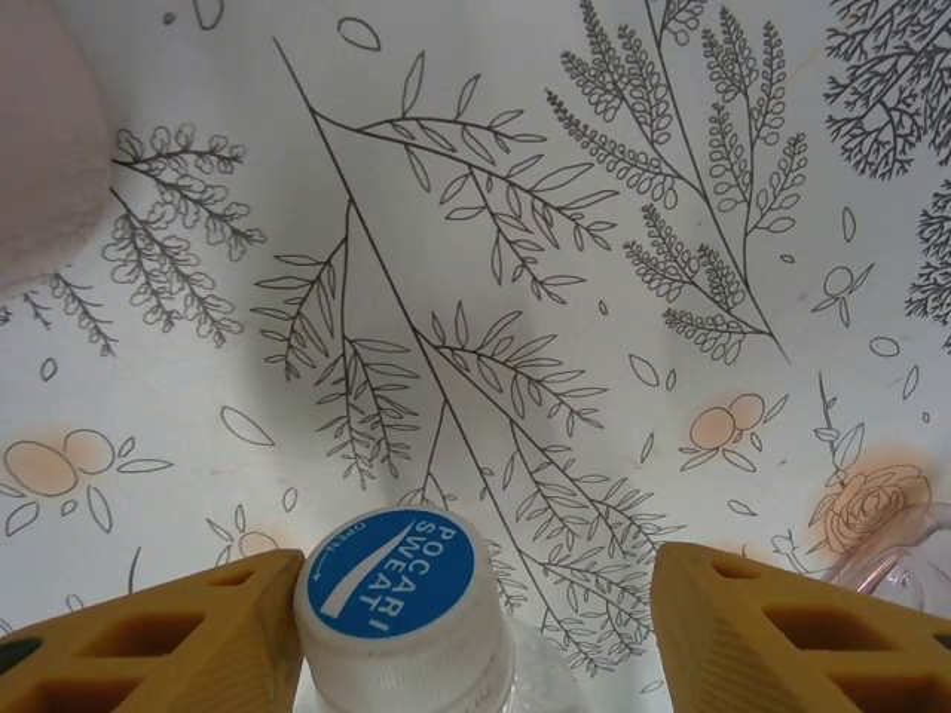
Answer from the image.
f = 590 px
the white-labelled bottle at (407, 632) lateral position vs fingertips (mm) ... left: 10
